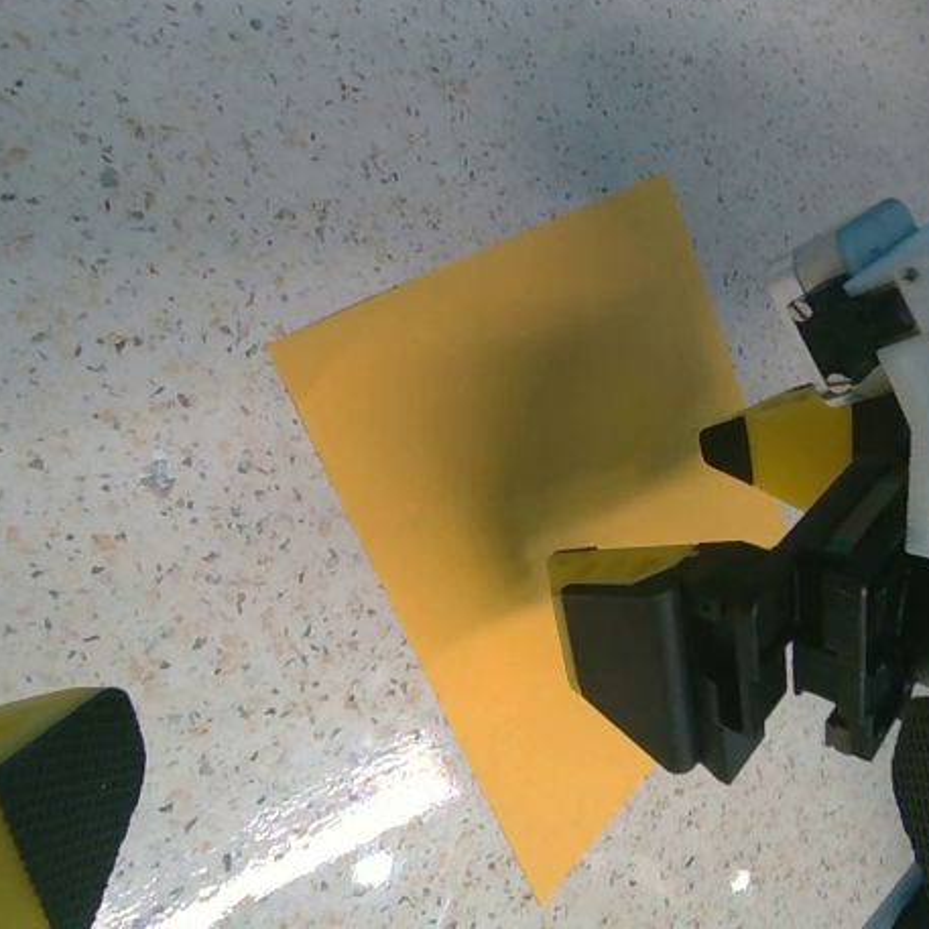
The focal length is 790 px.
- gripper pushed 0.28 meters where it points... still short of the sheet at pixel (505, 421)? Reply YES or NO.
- NO
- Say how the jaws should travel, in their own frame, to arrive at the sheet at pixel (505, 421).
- 0.004 meters left, 0.040 meters down, 0.167 meters forward
